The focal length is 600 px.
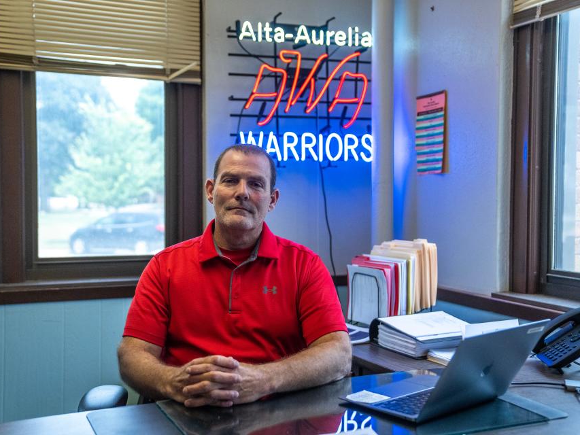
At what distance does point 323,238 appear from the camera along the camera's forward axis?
3.67 meters

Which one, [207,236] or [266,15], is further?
[266,15]

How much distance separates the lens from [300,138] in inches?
139

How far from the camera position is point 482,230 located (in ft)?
9.88

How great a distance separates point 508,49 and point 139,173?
2062 mm

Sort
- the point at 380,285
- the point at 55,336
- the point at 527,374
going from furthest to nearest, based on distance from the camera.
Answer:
the point at 55,336 → the point at 380,285 → the point at 527,374

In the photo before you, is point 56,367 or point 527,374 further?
point 56,367

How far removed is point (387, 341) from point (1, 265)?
2.06 meters

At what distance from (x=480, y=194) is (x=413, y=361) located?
119cm

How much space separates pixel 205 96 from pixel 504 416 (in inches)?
99.0

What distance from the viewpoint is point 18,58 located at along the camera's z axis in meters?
3.07

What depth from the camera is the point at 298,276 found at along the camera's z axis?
6.71 feet

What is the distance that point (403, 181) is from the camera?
3570mm

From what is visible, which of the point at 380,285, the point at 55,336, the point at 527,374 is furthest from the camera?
the point at 55,336

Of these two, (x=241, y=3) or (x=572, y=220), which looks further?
(x=241, y=3)

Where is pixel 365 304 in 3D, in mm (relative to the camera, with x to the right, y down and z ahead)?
(348, 403, 2750)

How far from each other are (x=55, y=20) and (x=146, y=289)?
6.13ft

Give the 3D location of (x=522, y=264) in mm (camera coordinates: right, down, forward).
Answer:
(1124, 228, 2873)

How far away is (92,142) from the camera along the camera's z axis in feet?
10.9

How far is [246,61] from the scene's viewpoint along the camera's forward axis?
3.45 m

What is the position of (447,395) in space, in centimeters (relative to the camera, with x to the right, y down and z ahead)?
(35, 39, 132)

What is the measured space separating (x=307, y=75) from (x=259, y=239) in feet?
5.47

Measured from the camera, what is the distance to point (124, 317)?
10.6 feet
